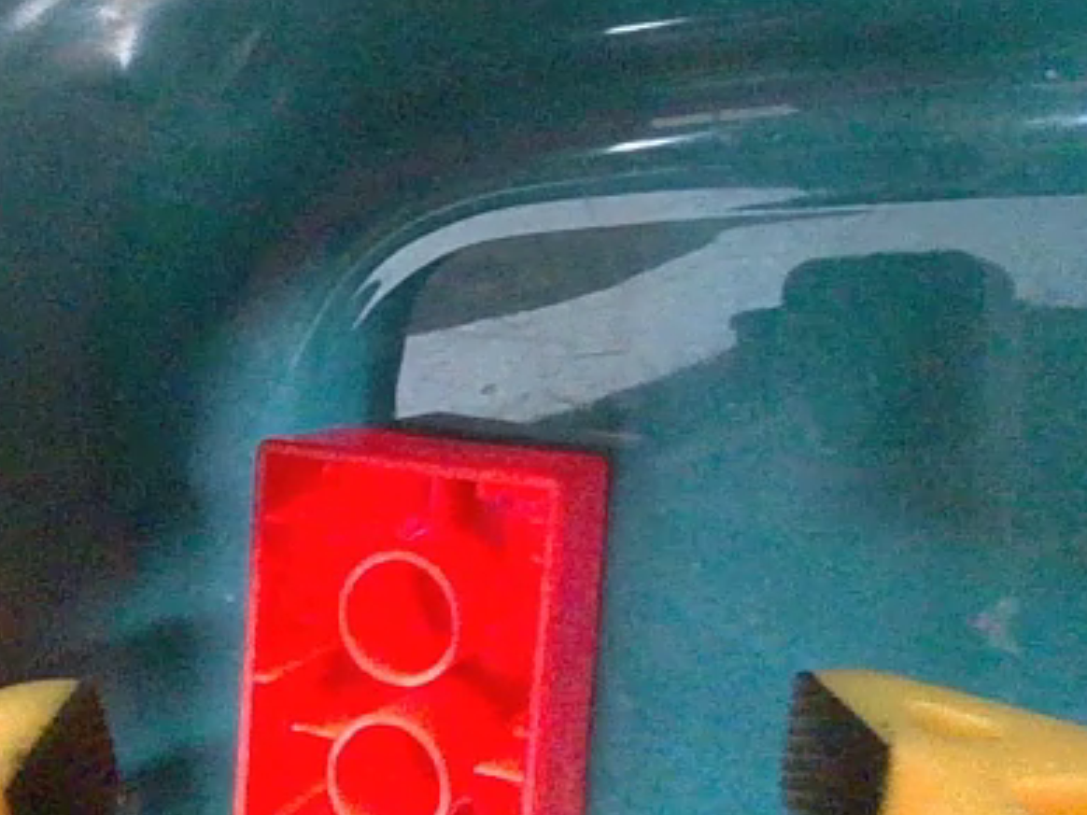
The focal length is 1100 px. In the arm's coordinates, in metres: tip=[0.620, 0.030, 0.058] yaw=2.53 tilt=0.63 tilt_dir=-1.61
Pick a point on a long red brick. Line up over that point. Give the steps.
Long red brick: at (413, 704)
Going straight down, the gripper lands at: (490, 695)
Offset right in the image: about -0.007 m
Offset up in the image: about 0.000 m
Image right, in the arm's axes = (cos(yaw), sin(yaw)) = (cos(2.53), sin(2.53)) = (-0.819, 0.574)
Image up, in the arm's axes = (-sin(yaw), cos(yaw)) = (-0.574, -0.819)
Move = offset right * image right + offset up * image up = -0.007 * (-0.819, 0.574) + 0.000 * (-0.574, -0.819) = (0.006, -0.004) m
Target = tip + move = (0.620, 0.030) + (0.006, -0.004) = (0.626, 0.026) m
Distance to move = sqrt(0.006^2 + (-0.004)^2) = 0.007 m
Lined up to begin with (within 0.02 m)? 0.007 < 0.02, so yes
